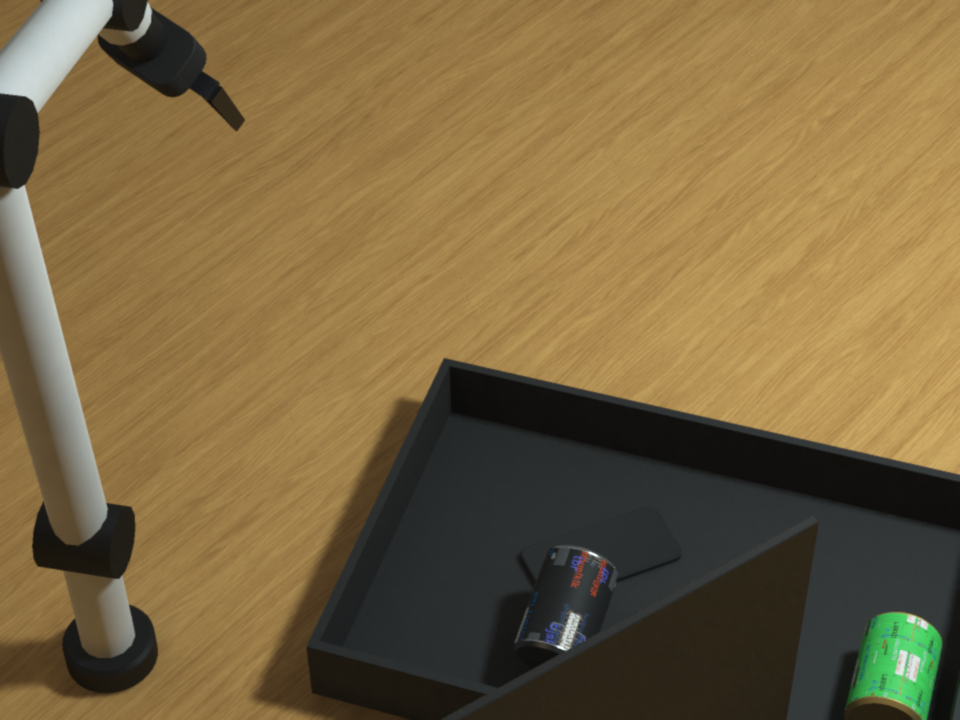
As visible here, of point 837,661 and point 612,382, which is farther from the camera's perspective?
point 612,382

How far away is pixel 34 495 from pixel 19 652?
0.205 m

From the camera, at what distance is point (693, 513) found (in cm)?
212.6

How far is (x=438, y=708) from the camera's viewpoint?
1.925 m

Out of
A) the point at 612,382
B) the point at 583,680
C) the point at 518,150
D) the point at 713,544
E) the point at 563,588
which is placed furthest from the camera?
the point at 518,150

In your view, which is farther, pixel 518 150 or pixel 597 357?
pixel 518 150

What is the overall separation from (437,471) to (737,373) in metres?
0.361

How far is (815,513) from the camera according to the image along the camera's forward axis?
212.4 cm

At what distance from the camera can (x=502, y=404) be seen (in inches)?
86.45

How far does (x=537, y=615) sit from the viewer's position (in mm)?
1944

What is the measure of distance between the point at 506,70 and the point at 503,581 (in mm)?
846

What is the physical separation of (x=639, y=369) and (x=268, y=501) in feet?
1.452

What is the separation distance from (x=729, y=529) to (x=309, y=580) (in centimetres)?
43.5

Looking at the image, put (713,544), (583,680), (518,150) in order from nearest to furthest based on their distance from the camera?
(583,680) → (713,544) → (518,150)

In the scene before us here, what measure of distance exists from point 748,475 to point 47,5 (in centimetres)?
89.8

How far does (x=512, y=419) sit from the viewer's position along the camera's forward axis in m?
2.208

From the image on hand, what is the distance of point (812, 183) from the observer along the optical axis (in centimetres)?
249.7

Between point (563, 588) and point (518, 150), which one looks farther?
point (518, 150)

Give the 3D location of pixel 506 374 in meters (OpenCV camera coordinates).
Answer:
(0.028, 0.015, 2.170)

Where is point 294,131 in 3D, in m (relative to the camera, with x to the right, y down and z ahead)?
(-0.234, -0.288, 2.579)

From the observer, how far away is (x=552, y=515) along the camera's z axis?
2126 mm

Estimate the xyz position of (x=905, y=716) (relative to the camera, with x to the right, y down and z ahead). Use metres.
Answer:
(0.390, 0.327, 1.874)

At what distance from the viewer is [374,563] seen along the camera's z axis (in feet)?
6.754
